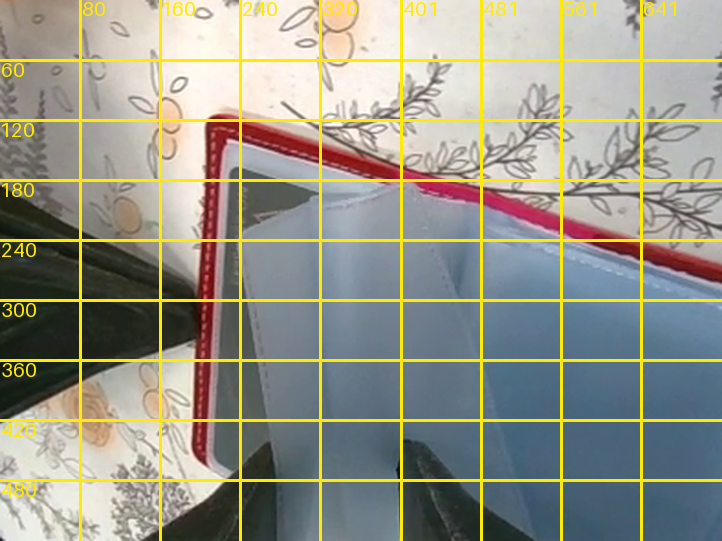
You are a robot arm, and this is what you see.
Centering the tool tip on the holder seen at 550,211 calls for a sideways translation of 40 millimetres to the right.
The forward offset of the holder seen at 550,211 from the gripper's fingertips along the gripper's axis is 29 millimetres.
